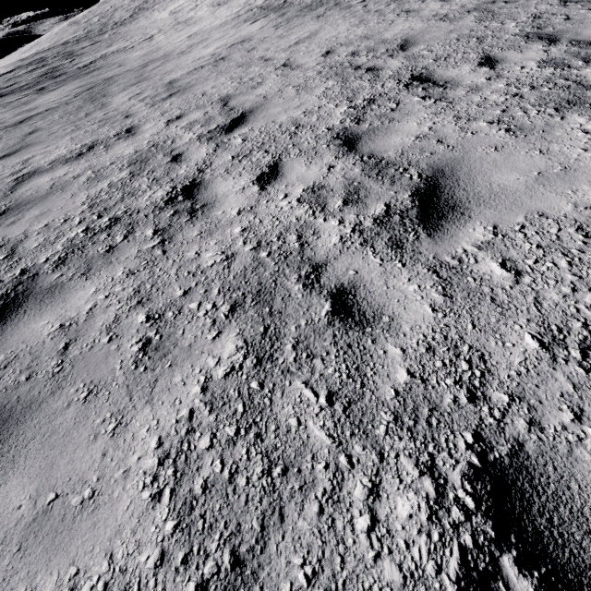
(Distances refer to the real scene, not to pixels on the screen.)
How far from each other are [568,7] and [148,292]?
8.84 meters

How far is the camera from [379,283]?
2.13m

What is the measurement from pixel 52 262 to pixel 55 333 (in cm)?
122

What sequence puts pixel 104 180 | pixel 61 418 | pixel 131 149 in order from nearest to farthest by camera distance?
1. pixel 61 418
2. pixel 104 180
3. pixel 131 149

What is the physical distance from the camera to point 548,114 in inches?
127

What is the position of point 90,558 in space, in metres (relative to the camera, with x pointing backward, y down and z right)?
(-1.32, 1.17, -0.91)

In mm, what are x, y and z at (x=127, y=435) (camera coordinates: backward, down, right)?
(-1687, 798, -957)

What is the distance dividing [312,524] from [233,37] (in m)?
16.6

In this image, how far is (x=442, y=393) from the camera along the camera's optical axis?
1.55m

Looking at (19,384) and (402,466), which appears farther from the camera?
(19,384)

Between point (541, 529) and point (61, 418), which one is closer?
point (541, 529)

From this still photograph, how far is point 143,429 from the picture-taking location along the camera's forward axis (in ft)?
5.56

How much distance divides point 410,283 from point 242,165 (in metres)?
2.96

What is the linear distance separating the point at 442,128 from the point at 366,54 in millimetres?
4352

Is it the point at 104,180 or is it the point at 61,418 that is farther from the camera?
the point at 104,180

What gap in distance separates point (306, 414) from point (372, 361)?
0.49 metres

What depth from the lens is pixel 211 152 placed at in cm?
454

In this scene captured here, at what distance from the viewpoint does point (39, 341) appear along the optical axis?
2354 mm

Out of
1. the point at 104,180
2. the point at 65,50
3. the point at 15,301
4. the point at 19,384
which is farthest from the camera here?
the point at 65,50

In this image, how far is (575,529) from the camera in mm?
1127

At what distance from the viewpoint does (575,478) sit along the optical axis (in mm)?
1223

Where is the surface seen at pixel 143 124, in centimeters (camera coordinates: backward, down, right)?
(-652, -378, -335)

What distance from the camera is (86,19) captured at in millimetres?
39688
